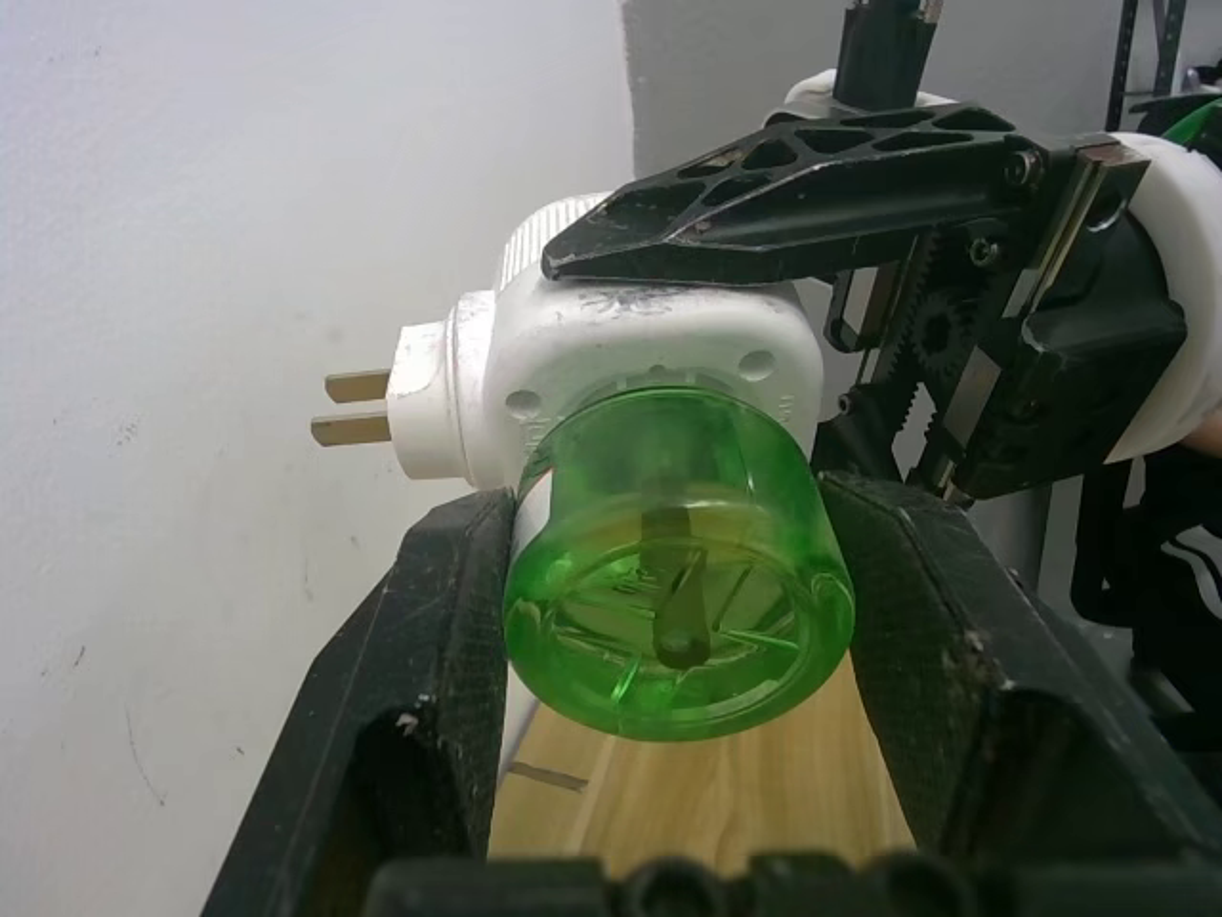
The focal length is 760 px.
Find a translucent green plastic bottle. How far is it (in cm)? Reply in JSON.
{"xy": [680, 593], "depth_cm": 8.6}
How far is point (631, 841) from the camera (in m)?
0.356
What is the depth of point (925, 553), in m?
0.073
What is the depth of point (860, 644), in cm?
8.9
